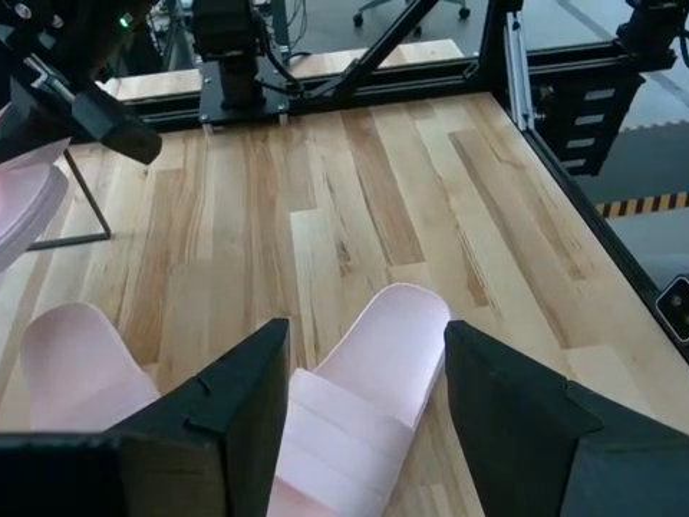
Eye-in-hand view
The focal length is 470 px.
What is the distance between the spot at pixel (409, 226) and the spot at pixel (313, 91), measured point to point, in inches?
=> My estimate is 11.1 in.
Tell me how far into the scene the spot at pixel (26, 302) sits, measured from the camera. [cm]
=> 47.1 cm.
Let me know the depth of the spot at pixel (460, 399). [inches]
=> 3.8 in from the camera.
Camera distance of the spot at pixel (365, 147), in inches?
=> Somewhere near 24.7 in.
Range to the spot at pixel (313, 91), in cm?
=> The camera is 67.4 cm from the spot at pixel (313, 91).
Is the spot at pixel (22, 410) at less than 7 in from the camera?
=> No
